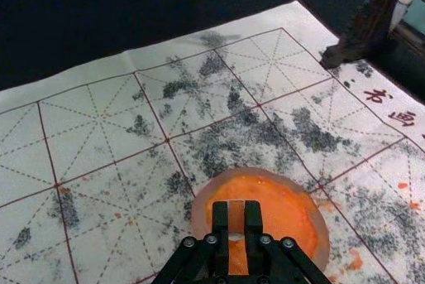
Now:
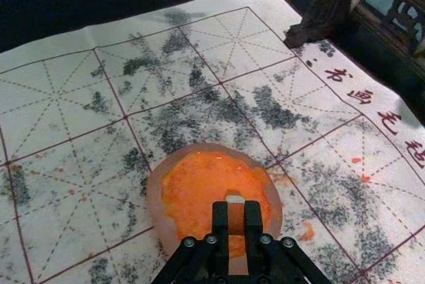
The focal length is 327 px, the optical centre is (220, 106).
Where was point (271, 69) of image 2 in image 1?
[309, 90]
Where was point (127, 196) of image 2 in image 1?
[172, 220]
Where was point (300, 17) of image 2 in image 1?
[336, 38]
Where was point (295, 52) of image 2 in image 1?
[332, 73]
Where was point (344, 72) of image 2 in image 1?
[384, 93]
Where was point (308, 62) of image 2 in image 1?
[345, 83]
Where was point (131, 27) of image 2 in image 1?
[168, 51]
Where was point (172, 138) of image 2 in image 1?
[213, 162]
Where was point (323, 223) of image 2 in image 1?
[371, 251]
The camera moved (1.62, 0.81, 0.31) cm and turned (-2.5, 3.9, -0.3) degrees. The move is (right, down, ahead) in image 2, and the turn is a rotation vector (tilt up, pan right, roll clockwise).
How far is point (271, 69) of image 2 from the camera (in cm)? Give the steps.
In image 1: (309, 90)
Lens distortion: small
Without the rotation = (309, 90) rotated by (2.5, -3.9, 0.3) degrees = (286, 76)
Disparity in x = 286 - 271 = 15 px
Pixels from centre = 286 - 220 = 66 px
Depth = (focal length × move right - pixels from centre × move ahead) / disparity = (327 × 1.62 - 66 × 0.31) / 15 = (529.74 - 20.46) / 15 = 509.28 / 15 = 34.0 cm
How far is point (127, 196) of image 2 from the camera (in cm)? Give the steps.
In image 1: (172, 220)
Lens distortion: small
Without the rotation = (172, 220) rotated by (2.5, -3.9, 0.3) degrees = (149, 205)
Disparity in x = 149 - 127 = 22 px
Pixels from centre = 149 - 220 = -71 px
Depth = (focal length × move right - pixels from centre × move ahead) / disparity = (327 × 1.62 - (-71) × 0.31) / 22 = (529.74 - (-22.01)) / 22 = 551.75 / 22 = 25.1 cm
